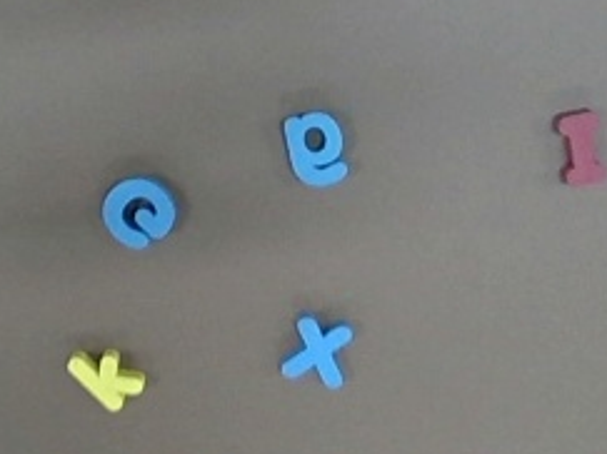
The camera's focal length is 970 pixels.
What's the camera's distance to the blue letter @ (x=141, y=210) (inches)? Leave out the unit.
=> 17.1
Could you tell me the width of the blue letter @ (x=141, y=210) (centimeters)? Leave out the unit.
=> 3.3
